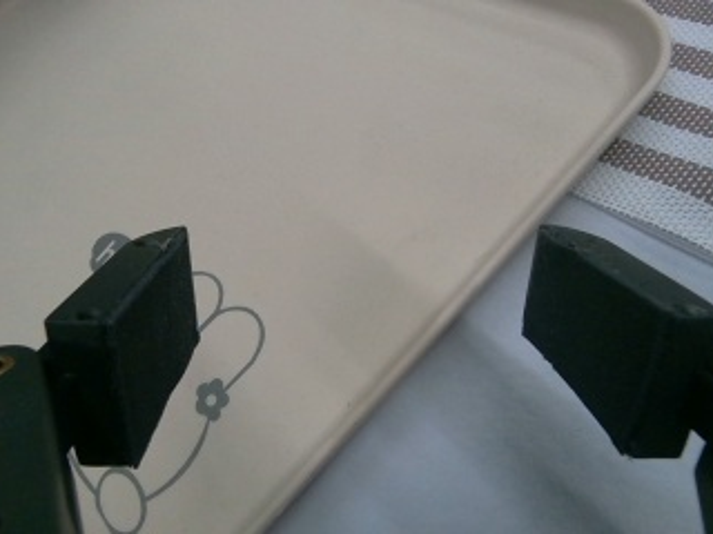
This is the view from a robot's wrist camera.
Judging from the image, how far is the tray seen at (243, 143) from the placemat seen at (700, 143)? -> About 15.3 cm
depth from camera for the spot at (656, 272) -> About 8.2 cm
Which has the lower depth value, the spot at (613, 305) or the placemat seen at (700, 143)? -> The spot at (613, 305)
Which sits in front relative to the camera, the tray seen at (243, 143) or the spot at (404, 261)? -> The spot at (404, 261)
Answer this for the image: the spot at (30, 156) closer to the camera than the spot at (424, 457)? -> No
